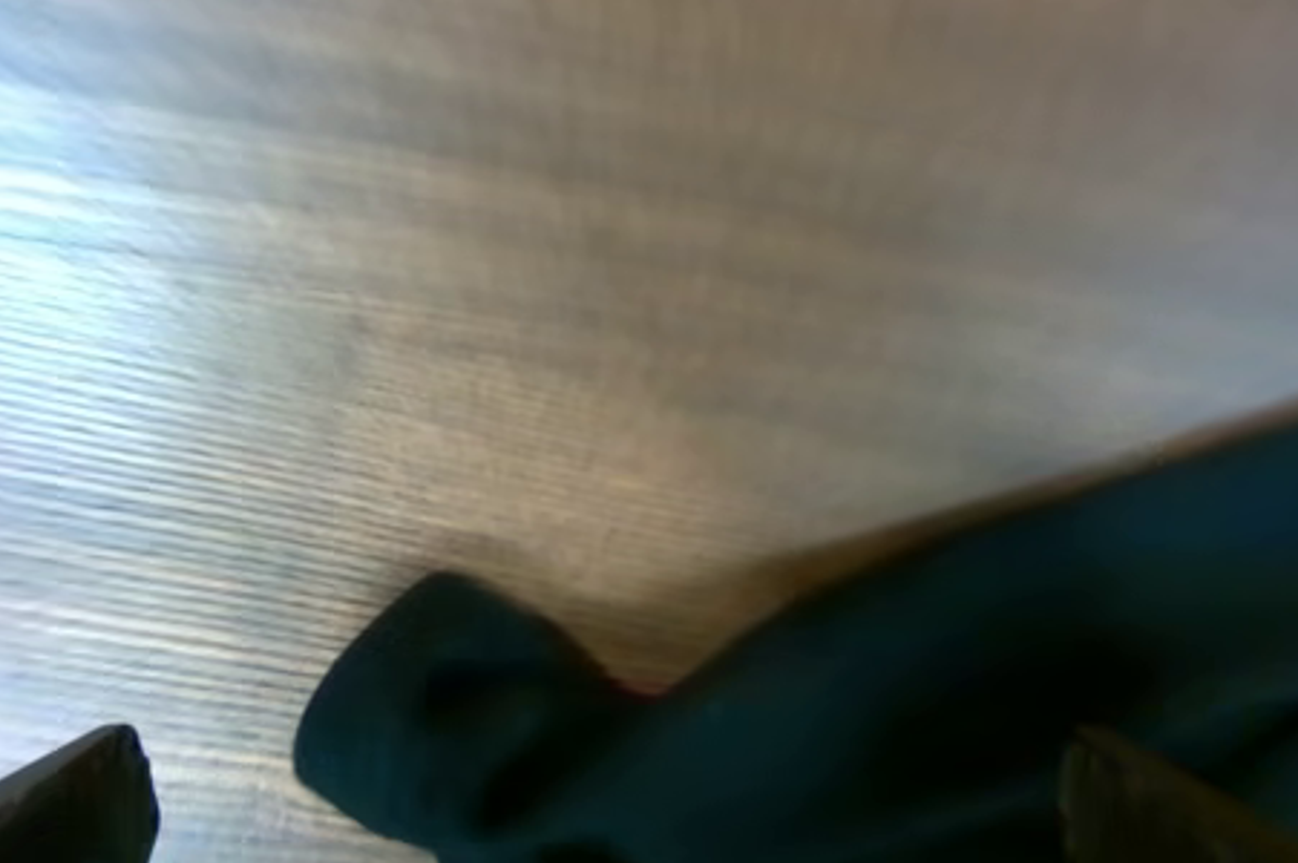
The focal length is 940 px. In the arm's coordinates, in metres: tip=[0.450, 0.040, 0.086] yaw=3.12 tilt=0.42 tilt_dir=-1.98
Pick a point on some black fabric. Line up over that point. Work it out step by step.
Black fabric: at (1259, 608)
Where the gripper would land: (528, 575)
Error right in the image ≈ 0.170 m
Error up in the image ≈ -0.012 m
Image right, in the arm's axes = (cos(yaw), sin(yaw)) = (cos(3.12), sin(3.12)) = (-1.000, 0.022)
Image up, in the arm's axes = (-sin(yaw), cos(yaw)) = (-0.022, -1.000)
Move = error right × image right + error up × image up = 0.170 × (-1.000, 0.022) + (-0.012) × (-0.022, -1.000) = (-0.170, 0.016) m
Target = tip + move = (0.450, 0.040) + (-0.170, 0.016) = (0.280, 0.056) m
Length of the move = √((-0.170)² + 0.016²) = 0.171 m
Lined up to begin with (within 0.02 m)? 0.171 ≥ 0.02, so no
